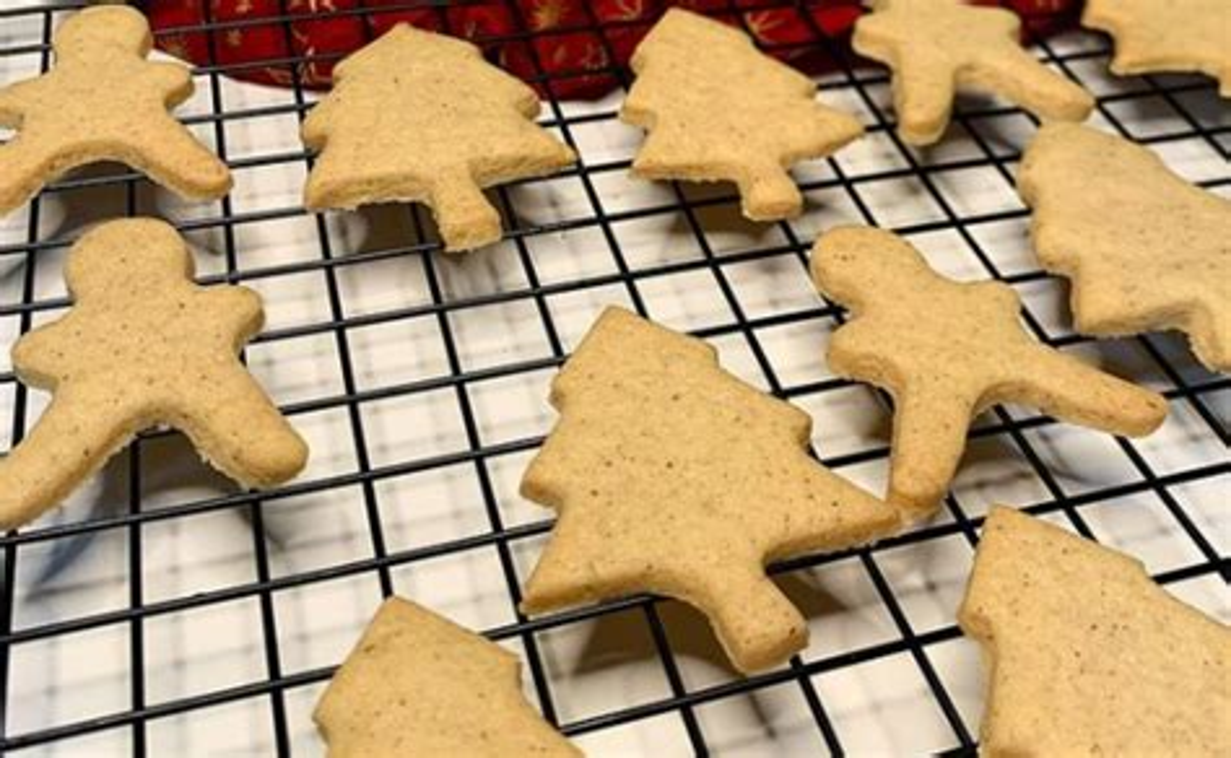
width of the cookie at pixel (684,489) in scene ... 0.07 m
distance from camera to the cookie at pixel (684,489) ... 0.43 m
